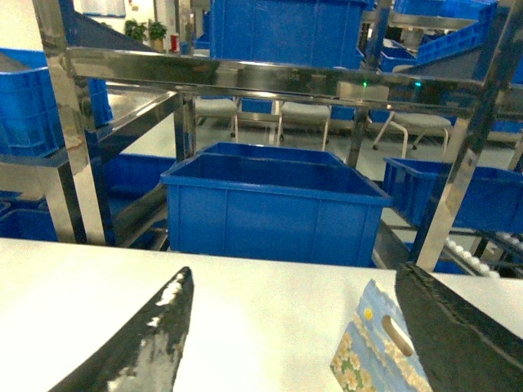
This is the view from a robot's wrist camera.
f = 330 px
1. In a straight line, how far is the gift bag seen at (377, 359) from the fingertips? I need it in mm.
About 312 millimetres
